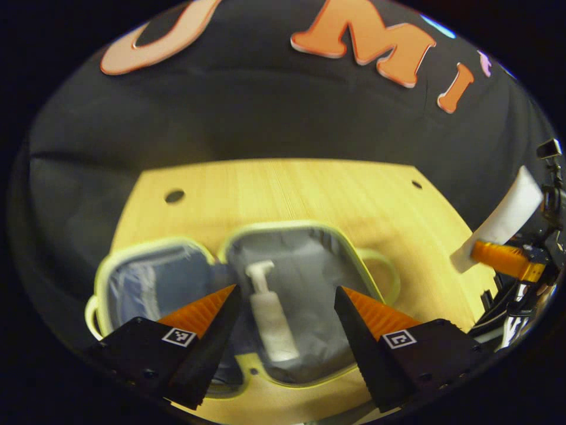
Operator: What depth would a depth sensor at the camera report for pixel (370,330)? Report lengths in cm.
Robot: 7.6 centimetres.
Operator: Of pixel (377,181) and pixel (127,220), which lies nearer to the camera?
Robot: Pixel (127,220).
Operator: Work out whether pixel (211,188) or pixel (232,260) is the more distant one.
Robot: Pixel (211,188).
Operator: Determine the distance from pixel (370,330) to pixel (211,188). Report lengths in cm.
Robot: 49.1 centimetres.
